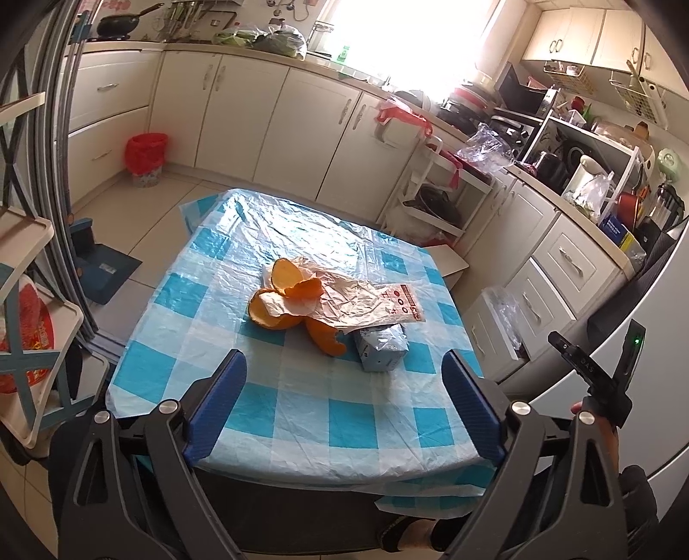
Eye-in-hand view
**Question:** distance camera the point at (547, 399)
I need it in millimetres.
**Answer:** 489 millimeters

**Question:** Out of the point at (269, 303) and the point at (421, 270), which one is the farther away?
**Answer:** the point at (421, 270)

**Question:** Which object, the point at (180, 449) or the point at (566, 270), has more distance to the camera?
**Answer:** the point at (566, 270)

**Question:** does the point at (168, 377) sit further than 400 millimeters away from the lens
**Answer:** no

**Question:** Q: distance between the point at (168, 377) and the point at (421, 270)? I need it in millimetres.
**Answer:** 513 millimeters

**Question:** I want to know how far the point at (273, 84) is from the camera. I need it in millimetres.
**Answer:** 988 millimeters

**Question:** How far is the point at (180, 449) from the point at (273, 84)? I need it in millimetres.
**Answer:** 1391 millimeters

